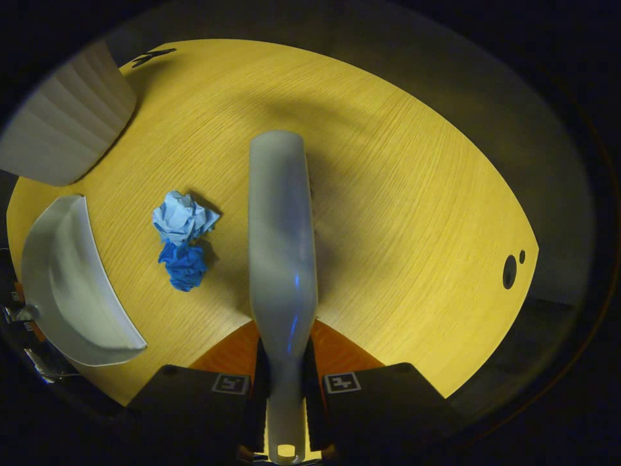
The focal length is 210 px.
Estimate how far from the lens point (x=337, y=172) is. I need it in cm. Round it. Measured from the camera, point (x=337, y=172) is 14 cm away.
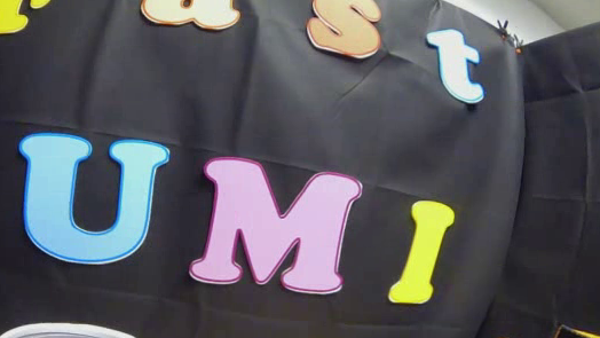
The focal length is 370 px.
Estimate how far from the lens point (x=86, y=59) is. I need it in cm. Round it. Measured from the camera, point (x=86, y=59) is 49 cm away.
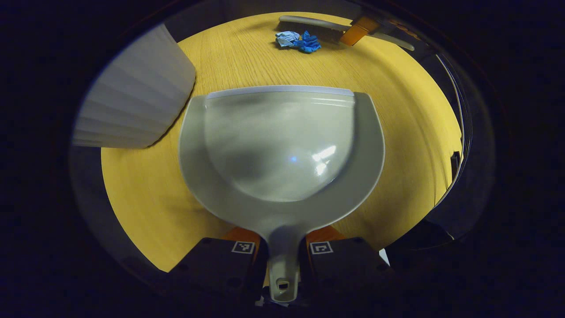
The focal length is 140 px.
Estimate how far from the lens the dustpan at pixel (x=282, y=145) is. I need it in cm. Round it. Measured from the camera, the dustpan at pixel (x=282, y=145) is 13 cm away.
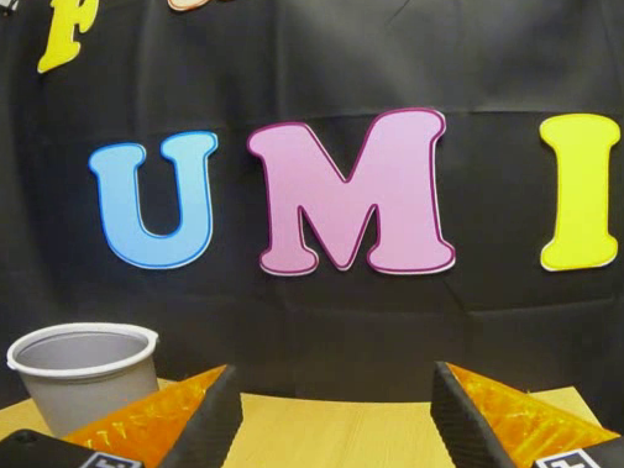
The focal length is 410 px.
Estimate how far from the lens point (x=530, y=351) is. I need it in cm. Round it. Measured from the camera, point (x=530, y=351) is 58 cm away.
